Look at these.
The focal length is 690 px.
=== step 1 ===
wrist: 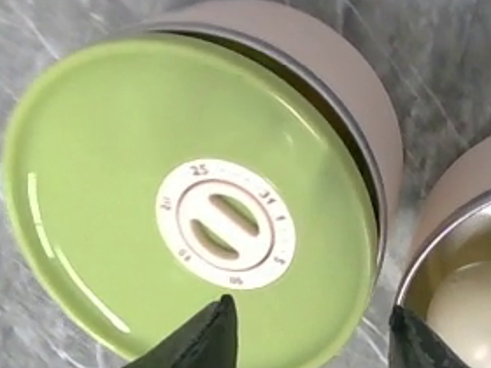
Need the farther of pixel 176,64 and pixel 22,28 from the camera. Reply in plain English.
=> Looks like pixel 22,28.
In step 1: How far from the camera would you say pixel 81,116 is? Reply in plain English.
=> About 20.4 centimetres from the camera.
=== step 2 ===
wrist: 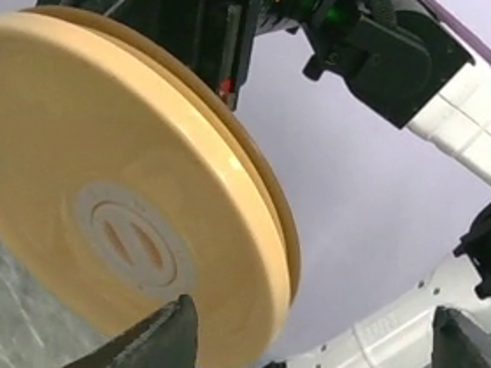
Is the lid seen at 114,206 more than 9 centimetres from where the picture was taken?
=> yes
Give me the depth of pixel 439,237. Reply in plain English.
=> Approximately 86.6 centimetres.
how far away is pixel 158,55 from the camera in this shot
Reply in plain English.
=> 15.7 centimetres, roughly.
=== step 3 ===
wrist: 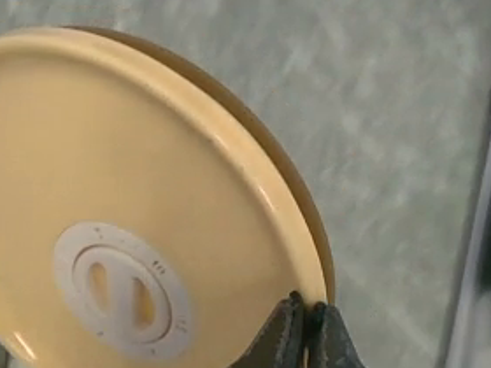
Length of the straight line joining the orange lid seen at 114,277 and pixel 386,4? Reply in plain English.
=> Estimated: 46.7 centimetres.
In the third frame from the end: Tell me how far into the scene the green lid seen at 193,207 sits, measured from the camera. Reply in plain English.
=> I'd say 20.9 centimetres.
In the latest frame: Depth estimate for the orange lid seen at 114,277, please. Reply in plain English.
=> I'd estimate 18.7 centimetres.
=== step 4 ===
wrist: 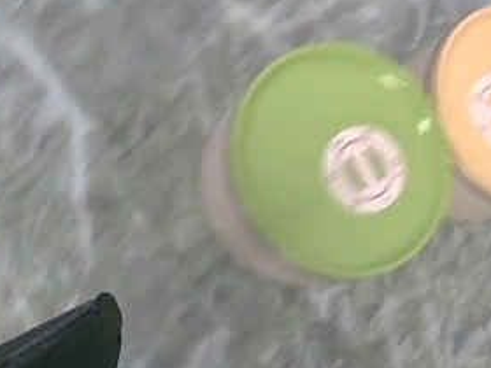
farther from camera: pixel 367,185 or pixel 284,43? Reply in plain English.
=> Pixel 284,43 is farther.
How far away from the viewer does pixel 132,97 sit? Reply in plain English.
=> 37.9 centimetres, roughly.
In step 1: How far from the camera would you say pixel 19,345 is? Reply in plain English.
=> The depth is 35.3 centimetres.
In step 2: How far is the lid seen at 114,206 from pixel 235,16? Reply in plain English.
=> About 10.4 centimetres.
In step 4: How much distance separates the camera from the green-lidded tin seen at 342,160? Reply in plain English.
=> Roughly 33.2 centimetres from the viewpoint.
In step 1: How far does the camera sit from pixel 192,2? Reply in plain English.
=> 25.6 centimetres, roughly.
